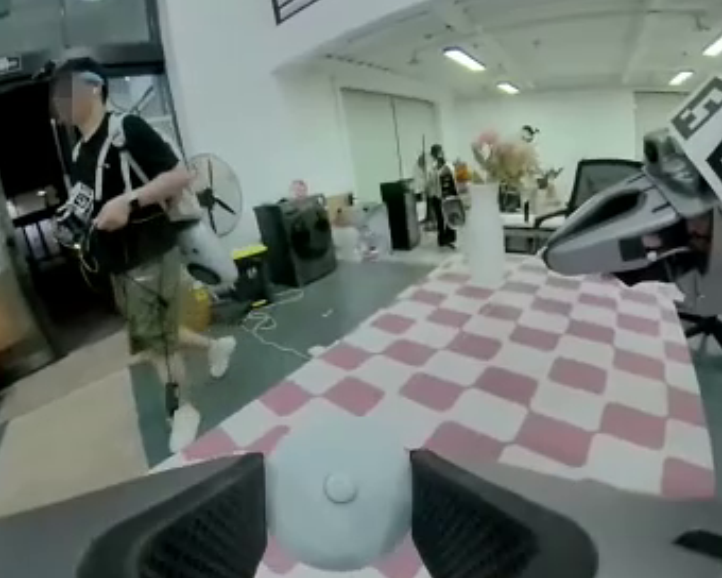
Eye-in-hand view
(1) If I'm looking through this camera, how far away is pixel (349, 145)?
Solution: About 444.2 centimeters.
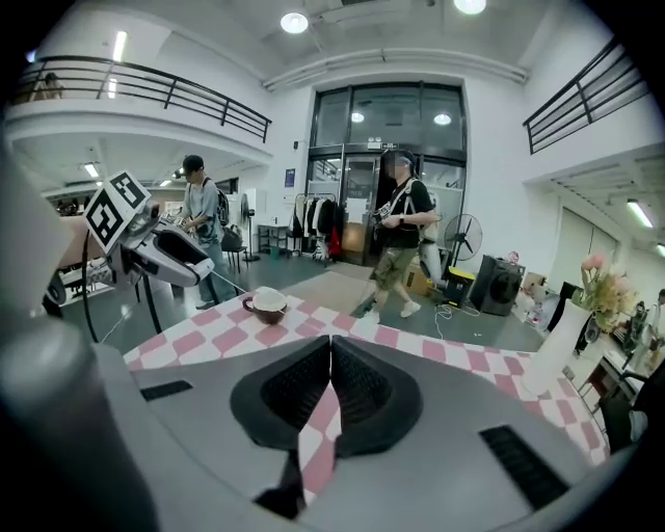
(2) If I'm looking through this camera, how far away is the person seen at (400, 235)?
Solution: About 121.1 centimeters.
